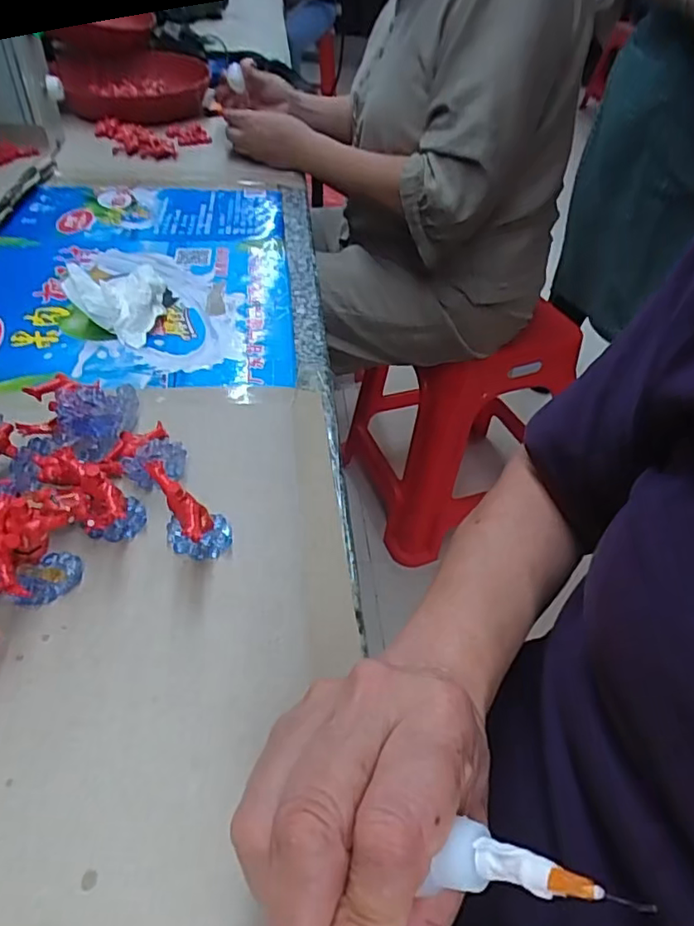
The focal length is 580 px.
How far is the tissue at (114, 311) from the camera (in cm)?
48.0
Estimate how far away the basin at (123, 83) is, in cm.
97.2
